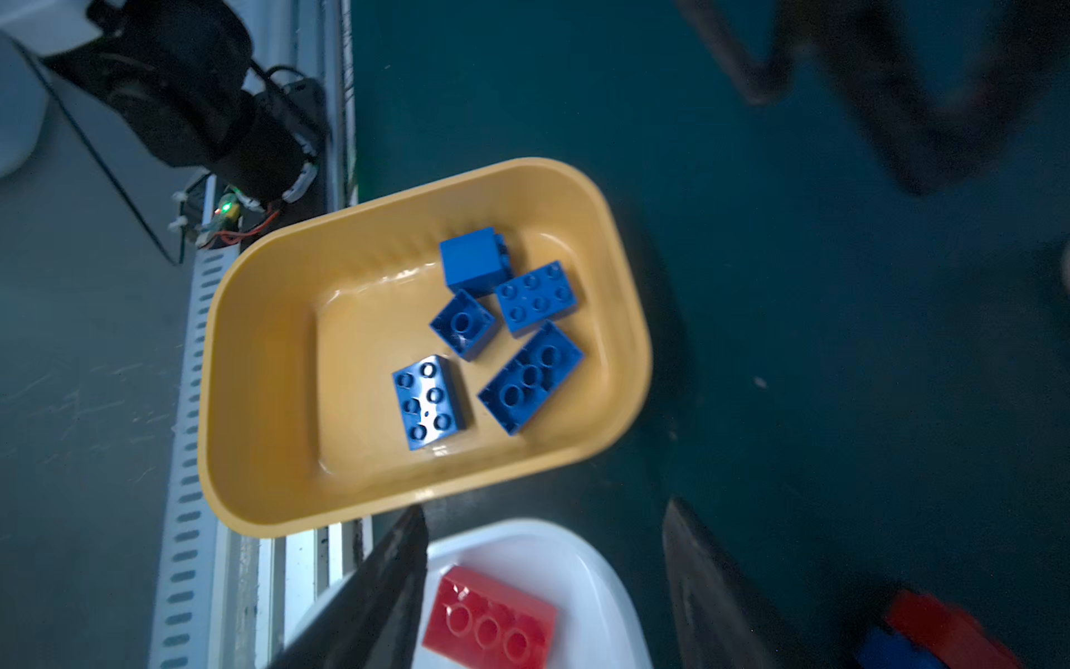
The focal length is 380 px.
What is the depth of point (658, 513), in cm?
22.1
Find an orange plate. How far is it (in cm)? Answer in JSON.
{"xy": [332, 296], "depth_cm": 28.8}
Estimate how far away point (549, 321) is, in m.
0.237
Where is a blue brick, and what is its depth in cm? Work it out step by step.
Pixel: (533, 374)
Endpoints: (494, 416), (568, 338)
Apparent span = √((568 - 494)² + (416 - 338)²) = 108 px
Real span ≈ 6.5 cm
Distance = focal length × real span / apparent span = 380 × 6.5 / 108 = 22.9 cm
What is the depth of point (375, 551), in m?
0.076
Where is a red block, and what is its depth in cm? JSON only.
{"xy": [488, 625], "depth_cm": 19.6}
